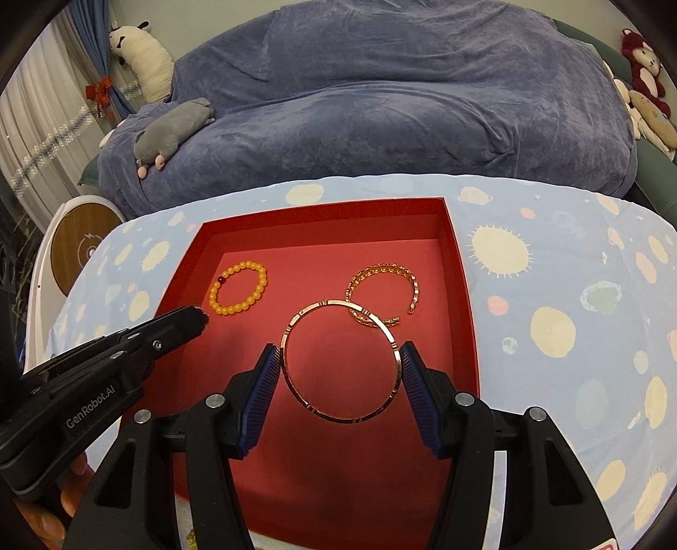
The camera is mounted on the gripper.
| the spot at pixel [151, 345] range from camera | 99 millimeters. |
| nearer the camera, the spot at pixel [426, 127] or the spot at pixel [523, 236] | The spot at pixel [523, 236]. |
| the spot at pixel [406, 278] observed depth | 215 millimeters. |
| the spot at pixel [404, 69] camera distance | 719 millimeters. |
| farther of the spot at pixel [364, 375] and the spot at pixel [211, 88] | The spot at pixel [211, 88]. |
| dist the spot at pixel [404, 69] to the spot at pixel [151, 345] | 1100 millimeters. |
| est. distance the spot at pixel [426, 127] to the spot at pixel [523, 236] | 521 millimeters. |
